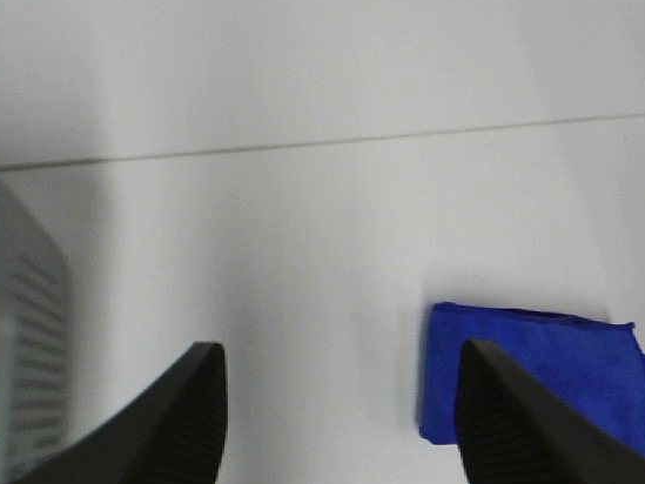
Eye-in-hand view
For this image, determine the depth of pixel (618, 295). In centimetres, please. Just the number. 49.9
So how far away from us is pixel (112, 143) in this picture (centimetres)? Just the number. 48.4
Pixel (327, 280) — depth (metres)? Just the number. 0.473
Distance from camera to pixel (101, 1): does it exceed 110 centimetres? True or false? false
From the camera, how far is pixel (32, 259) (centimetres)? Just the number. 36.4
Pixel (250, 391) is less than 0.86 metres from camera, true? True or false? true
